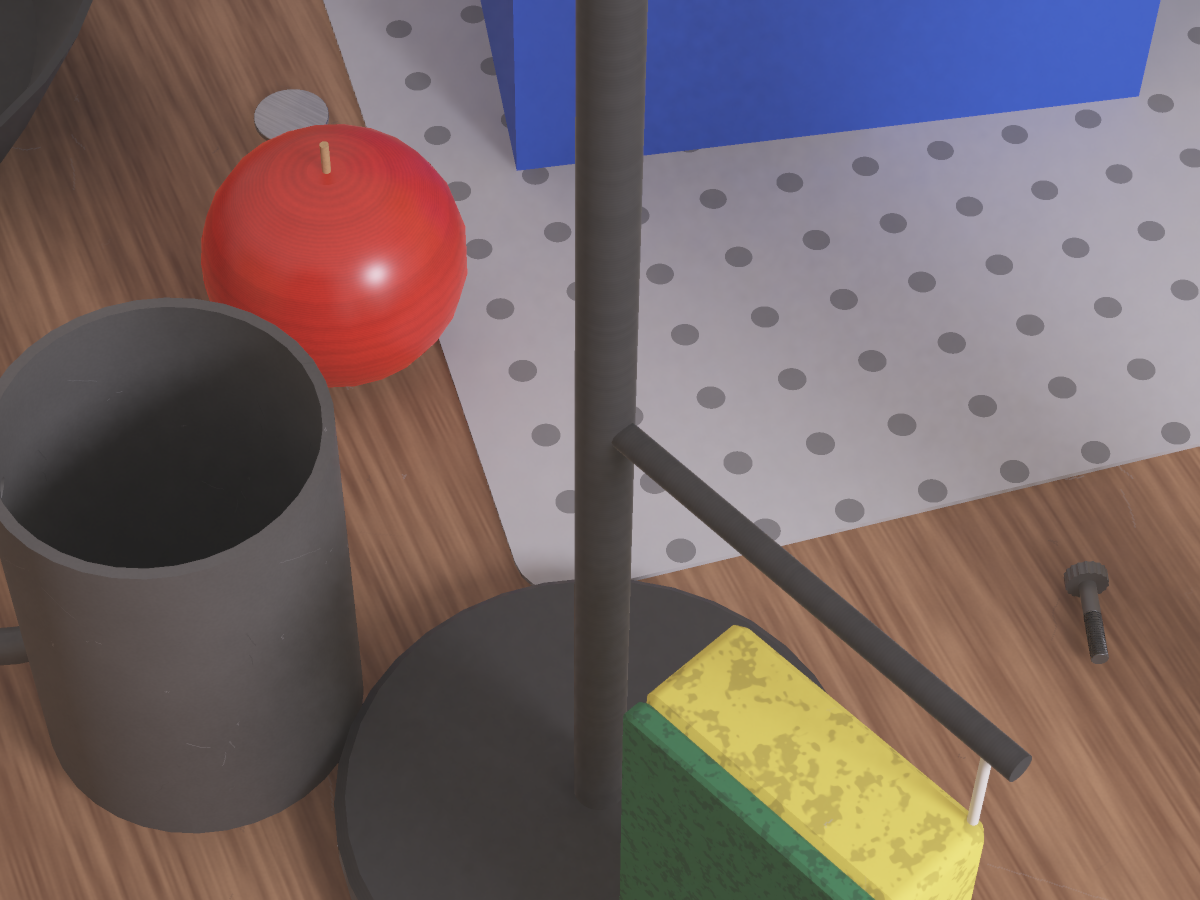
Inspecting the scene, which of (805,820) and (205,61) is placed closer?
(805,820)

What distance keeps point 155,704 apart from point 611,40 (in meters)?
0.245

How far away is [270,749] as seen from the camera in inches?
27.39

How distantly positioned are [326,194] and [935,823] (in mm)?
283

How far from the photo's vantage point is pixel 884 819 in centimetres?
56.2

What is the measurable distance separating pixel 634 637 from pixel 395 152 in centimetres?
15.3

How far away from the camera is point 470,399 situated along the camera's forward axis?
2.634ft

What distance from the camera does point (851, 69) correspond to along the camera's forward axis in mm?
849

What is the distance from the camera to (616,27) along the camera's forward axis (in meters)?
0.492

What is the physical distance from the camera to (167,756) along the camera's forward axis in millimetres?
686

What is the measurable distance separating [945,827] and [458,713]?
193 millimetres

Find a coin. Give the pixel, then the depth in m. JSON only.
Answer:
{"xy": [289, 112], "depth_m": 0.873}

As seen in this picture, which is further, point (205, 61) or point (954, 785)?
point (205, 61)

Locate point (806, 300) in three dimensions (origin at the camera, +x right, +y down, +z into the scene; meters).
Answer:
(0.062, -0.045, 0.827)

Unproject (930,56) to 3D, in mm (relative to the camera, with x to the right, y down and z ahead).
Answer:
(101, -121, 851)

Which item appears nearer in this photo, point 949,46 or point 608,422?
point 608,422

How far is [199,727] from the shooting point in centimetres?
67.7

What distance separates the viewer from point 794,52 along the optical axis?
33.05 inches
